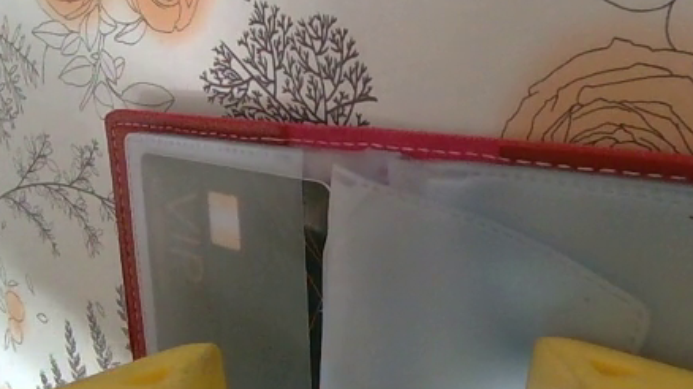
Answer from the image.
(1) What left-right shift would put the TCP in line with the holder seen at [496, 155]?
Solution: 0.7 inches right
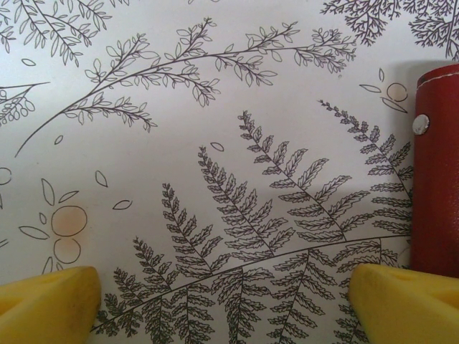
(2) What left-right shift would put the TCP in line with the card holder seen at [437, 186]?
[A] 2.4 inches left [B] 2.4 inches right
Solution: B
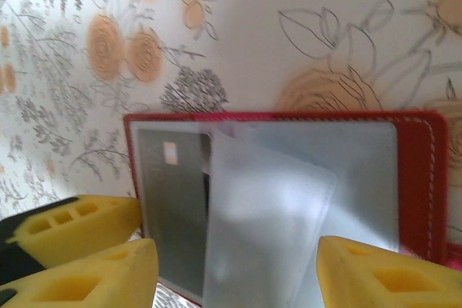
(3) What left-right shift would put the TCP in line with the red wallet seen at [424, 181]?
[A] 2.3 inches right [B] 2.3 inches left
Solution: A
